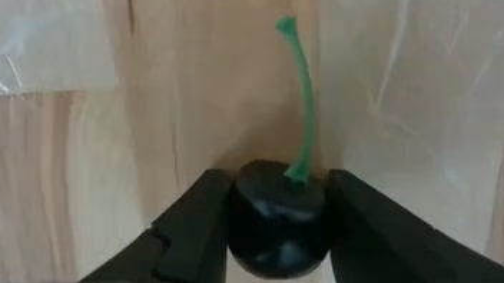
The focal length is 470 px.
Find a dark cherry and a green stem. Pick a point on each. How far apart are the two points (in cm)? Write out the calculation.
Dark cherry: at (281, 233), depth ~ 9.3 cm
Green stem: at (297, 175), depth ~ 10.2 cm
Difference in the image plane ~ 1.1 cm
Depth difference = 10.2 - 9.3 = 0.9 cm
Distance = sqrt(difference in the image plane**2 + depth difference**2) = sqrt(1.1**2 + 0.9**2) = 1.4 cm
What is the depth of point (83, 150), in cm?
10.6
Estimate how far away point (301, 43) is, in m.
0.098
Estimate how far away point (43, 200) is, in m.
0.111
